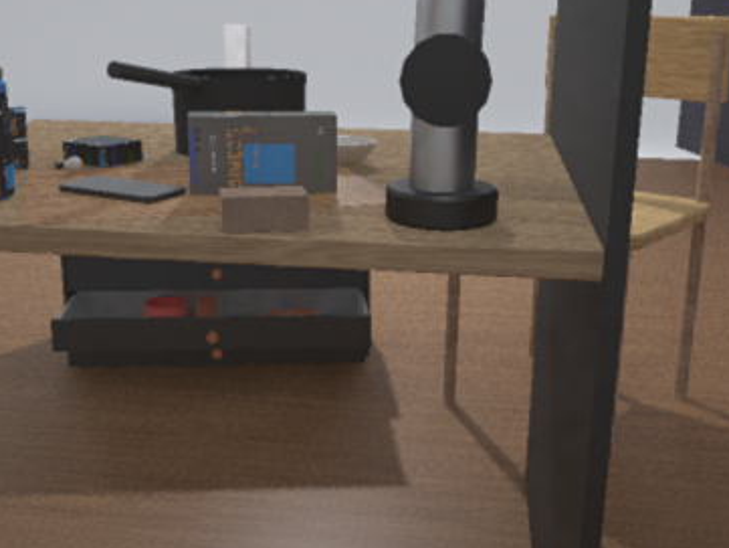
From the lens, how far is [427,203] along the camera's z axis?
3.023 feet

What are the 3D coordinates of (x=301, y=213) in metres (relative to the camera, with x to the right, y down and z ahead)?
(-0.063, -0.061, 0.917)

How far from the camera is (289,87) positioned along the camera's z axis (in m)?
1.318

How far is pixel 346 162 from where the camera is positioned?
50.13 inches

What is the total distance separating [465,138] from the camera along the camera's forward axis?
3.051 feet

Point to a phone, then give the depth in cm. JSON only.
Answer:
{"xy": [122, 189], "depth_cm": 106.4}

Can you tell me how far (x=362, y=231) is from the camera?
36.37 inches

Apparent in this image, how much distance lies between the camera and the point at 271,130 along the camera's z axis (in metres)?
1.065

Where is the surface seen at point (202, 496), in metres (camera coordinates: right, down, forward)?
(-0.298, 0.407, 1.710)

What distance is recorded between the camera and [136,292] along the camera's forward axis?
7.705 feet

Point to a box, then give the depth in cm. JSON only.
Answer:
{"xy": [263, 150], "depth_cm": 107.1}

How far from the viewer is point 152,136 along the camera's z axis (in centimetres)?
152.3
